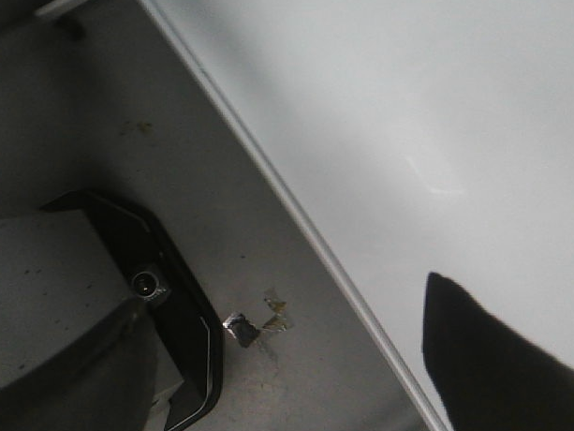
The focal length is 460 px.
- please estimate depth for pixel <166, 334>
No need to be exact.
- Approximately 900 millimeters.
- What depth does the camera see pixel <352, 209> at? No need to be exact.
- 369 millimeters from the camera.
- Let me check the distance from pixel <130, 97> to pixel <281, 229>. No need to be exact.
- That's roughly 483 millimeters.
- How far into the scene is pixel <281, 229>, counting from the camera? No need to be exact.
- 1084 millimeters.
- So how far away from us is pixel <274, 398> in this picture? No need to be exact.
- Pixel <274, 398> sits about 1030 millimeters away.
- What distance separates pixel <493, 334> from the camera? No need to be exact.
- It's 88 millimeters away.
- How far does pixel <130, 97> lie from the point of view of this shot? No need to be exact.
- Maybe 1109 millimeters.
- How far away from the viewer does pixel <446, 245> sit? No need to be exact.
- Pixel <446, 245> sits about 320 millimeters away.
